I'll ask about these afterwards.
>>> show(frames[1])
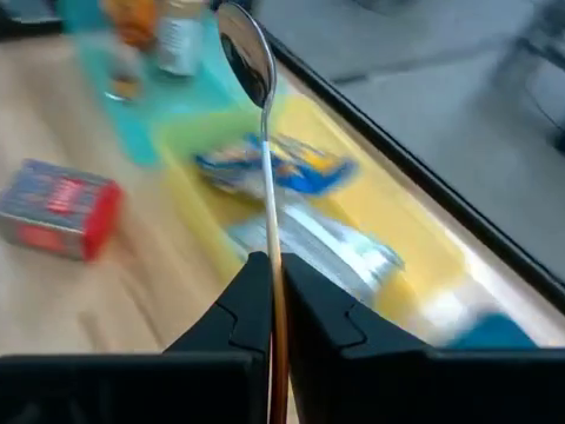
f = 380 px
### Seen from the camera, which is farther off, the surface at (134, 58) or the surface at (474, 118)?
the surface at (474, 118)

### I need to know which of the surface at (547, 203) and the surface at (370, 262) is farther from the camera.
the surface at (547, 203)

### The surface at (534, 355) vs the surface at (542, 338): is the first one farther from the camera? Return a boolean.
false

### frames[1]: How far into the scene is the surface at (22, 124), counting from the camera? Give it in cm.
38.9 centimetres

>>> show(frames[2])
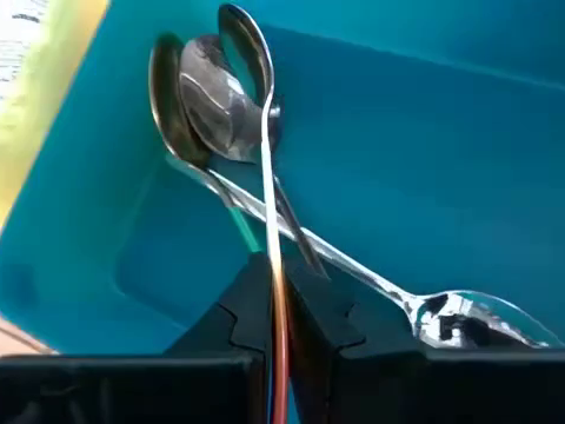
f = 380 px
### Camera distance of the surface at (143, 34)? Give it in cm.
16.3 centimetres

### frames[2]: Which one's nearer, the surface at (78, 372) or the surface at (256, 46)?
the surface at (78, 372)

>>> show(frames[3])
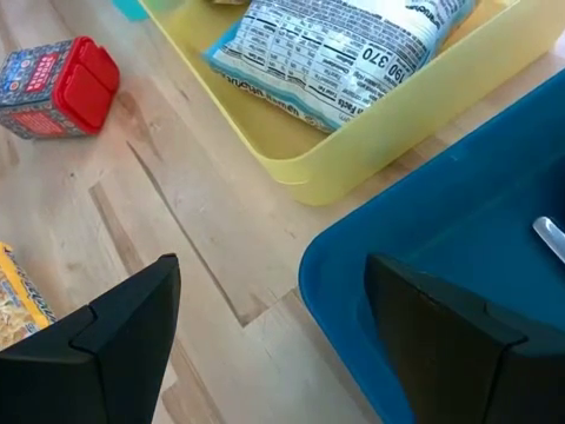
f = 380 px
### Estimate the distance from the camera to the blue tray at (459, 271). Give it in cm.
18.3 centimetres

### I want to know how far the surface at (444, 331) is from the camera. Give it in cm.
8.2 centimetres

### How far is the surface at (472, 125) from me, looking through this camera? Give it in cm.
21.3 centimetres

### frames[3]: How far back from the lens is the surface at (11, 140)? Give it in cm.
32.0 centimetres

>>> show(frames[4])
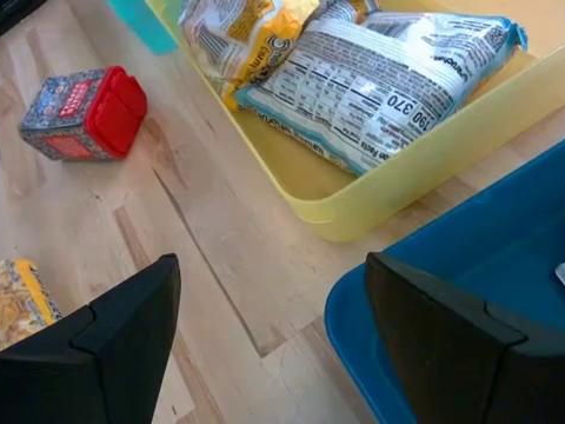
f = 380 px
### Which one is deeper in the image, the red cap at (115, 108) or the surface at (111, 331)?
the red cap at (115, 108)

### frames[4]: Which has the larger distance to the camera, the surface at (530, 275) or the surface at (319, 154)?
the surface at (319, 154)

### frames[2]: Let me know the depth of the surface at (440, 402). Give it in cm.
3.9 centimetres

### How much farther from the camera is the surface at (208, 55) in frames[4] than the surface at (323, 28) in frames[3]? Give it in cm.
4.6 centimetres

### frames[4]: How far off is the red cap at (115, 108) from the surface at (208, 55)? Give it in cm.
9.5 centimetres

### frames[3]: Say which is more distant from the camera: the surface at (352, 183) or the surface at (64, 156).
the surface at (64, 156)

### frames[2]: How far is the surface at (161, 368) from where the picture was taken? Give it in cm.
3.4 centimetres

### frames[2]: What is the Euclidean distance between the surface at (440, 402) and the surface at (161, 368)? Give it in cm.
2.7 centimetres

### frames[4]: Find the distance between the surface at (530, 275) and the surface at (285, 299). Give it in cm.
11.8 centimetres

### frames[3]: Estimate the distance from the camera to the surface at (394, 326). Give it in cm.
10.3 centimetres

